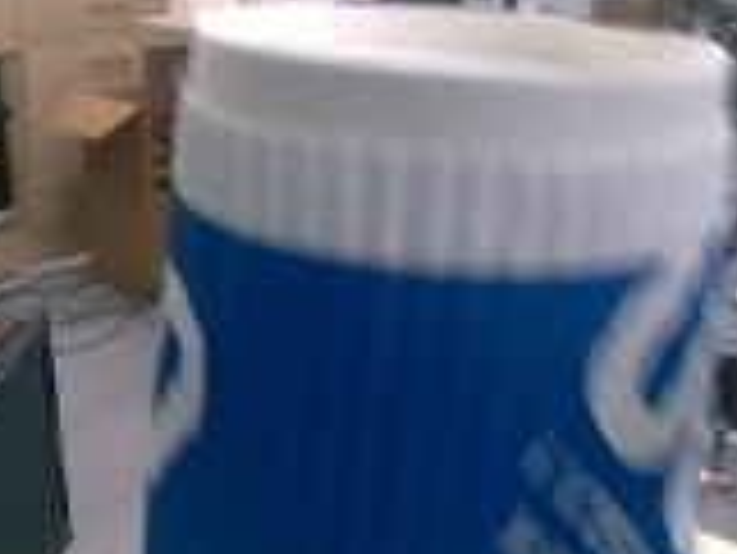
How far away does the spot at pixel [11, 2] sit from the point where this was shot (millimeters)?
2614
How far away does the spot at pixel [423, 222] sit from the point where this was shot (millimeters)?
83
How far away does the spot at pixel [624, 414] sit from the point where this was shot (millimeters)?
91
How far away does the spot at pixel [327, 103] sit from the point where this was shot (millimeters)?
84
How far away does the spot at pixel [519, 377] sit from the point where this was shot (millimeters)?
87
